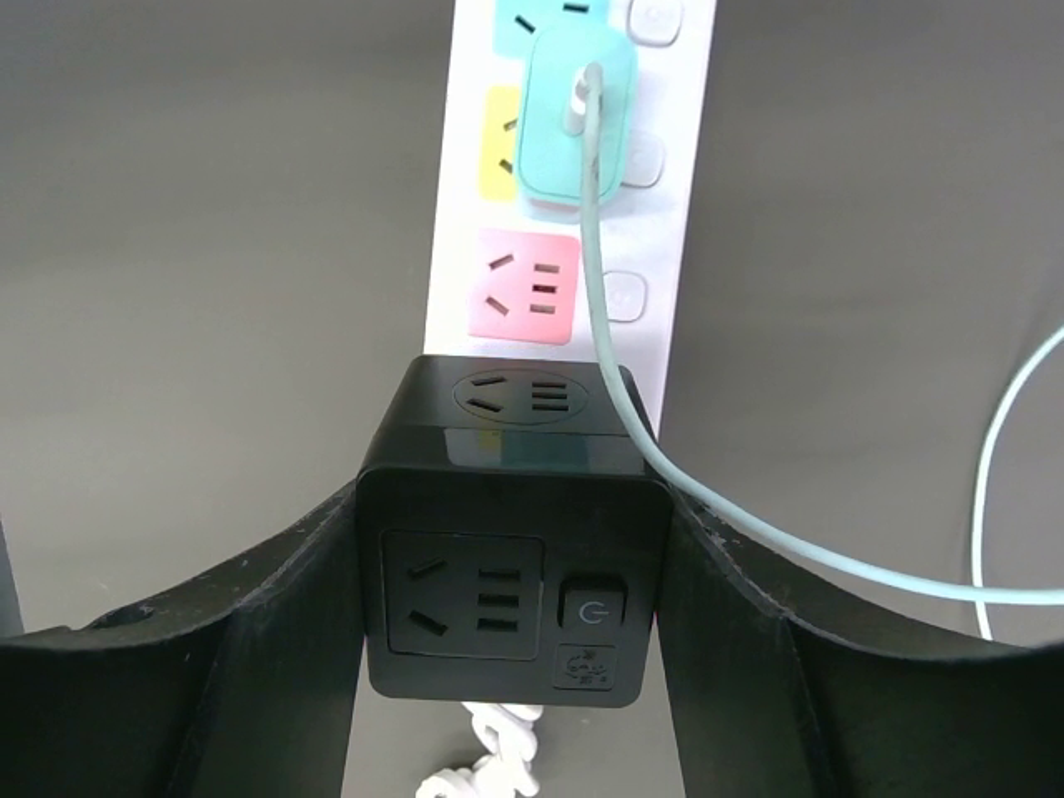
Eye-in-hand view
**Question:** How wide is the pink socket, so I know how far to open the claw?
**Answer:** approx. 3.1cm

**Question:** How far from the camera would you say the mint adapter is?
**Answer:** approx. 15.2cm

